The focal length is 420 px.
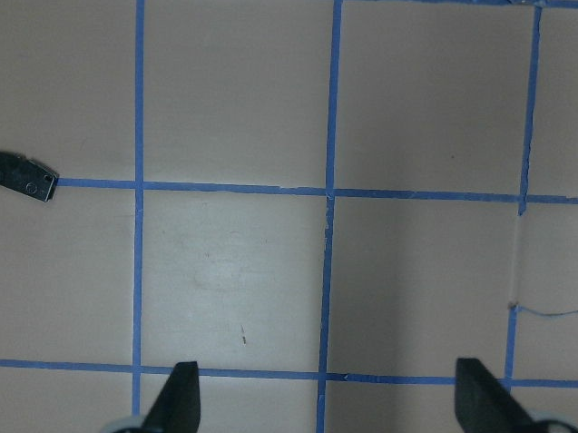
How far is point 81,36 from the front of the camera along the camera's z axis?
0.519m

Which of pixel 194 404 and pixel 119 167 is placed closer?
pixel 194 404

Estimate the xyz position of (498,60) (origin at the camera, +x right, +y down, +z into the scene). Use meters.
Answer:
(0.257, -0.192, 0.515)

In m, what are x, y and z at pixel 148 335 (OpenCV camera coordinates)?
(-0.182, 0.154, 0.544)

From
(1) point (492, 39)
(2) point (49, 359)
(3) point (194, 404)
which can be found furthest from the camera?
(2) point (49, 359)

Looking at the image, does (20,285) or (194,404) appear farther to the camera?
(20,285)

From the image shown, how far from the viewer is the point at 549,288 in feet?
1.752

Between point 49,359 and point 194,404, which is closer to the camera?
point 194,404

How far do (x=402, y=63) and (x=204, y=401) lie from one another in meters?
0.498

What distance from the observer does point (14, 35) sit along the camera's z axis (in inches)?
20.46

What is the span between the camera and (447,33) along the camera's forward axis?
513 millimetres

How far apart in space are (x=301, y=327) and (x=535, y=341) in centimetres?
30.3

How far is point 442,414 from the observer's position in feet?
1.795

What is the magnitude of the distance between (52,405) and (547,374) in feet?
2.129

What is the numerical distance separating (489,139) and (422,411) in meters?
0.360

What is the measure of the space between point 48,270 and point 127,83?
0.847 feet

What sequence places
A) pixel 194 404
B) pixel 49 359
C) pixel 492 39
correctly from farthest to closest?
pixel 49 359 > pixel 492 39 > pixel 194 404

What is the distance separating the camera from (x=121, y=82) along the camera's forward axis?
52.2 centimetres

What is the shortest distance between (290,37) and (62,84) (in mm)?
289

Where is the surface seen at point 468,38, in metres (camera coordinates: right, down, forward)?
(0.220, -0.218, 0.513)

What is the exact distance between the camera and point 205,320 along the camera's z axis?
1.778 feet

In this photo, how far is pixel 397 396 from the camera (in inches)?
21.49

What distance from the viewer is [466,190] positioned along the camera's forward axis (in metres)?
0.527
